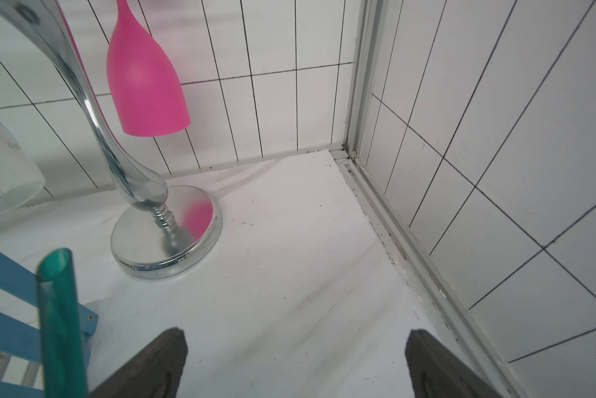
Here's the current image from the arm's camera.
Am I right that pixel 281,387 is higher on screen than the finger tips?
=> No.
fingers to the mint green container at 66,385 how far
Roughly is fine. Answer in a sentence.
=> The mint green container at 66,385 lies roughly 11 centimetres from the fingertips.
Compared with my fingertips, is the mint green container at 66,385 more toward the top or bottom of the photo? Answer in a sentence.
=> The mint green container at 66,385 is nearer the bottom of the photo than the fingertips.
